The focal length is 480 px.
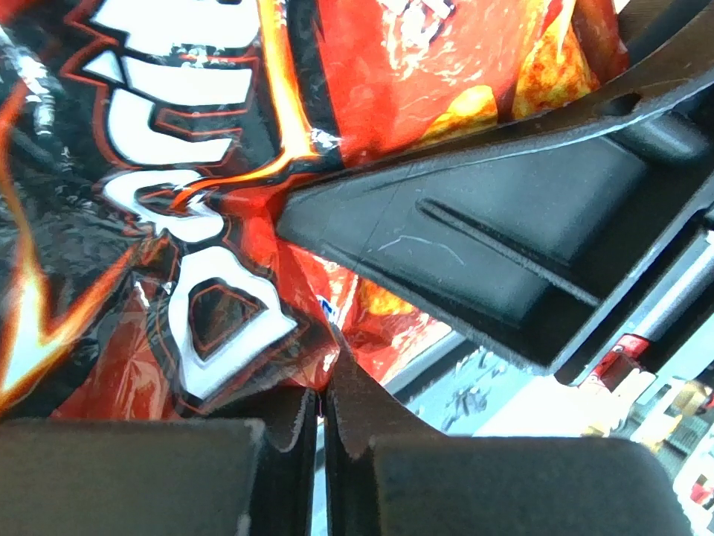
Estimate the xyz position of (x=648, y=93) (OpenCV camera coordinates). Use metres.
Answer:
(0.063, -0.038, 0.109)

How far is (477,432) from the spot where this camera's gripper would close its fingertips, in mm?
283

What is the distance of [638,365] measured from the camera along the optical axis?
13.1 centimetres

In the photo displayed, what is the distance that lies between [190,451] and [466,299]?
0.360 feet

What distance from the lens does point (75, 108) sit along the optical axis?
0.088 meters

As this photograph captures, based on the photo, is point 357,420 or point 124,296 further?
point 124,296

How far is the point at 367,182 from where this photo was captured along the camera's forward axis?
0.115 meters

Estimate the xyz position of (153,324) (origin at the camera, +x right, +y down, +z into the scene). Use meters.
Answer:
(-0.048, 0.013, 0.110)

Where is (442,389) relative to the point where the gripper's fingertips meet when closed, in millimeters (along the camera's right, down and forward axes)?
(64, 56, 156)

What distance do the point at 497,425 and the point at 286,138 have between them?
0.368 m

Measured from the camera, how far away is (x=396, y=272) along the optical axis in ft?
0.421

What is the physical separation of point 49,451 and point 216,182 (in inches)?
3.40

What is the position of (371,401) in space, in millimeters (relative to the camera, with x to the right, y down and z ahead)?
(2, 24, 87)

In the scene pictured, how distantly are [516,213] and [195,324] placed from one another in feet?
0.276

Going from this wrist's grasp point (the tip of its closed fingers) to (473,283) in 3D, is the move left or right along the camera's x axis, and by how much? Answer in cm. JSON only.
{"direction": "right", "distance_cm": 4.2}

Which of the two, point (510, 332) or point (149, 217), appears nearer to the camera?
point (149, 217)

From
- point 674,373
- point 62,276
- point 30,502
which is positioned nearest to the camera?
point 30,502

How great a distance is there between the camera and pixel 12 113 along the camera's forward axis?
8.4 cm

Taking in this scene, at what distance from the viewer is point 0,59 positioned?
3.12 inches

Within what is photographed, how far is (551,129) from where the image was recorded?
113mm

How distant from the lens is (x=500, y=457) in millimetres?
33

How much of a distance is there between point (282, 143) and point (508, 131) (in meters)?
0.055

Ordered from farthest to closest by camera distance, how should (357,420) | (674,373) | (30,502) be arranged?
(674,373), (357,420), (30,502)

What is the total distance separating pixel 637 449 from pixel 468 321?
95mm

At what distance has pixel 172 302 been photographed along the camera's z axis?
4.37 inches

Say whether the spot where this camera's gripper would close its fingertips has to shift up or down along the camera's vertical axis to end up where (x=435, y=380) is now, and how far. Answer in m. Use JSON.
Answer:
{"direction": "down", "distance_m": 0.046}

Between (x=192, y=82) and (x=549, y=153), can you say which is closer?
(x=192, y=82)
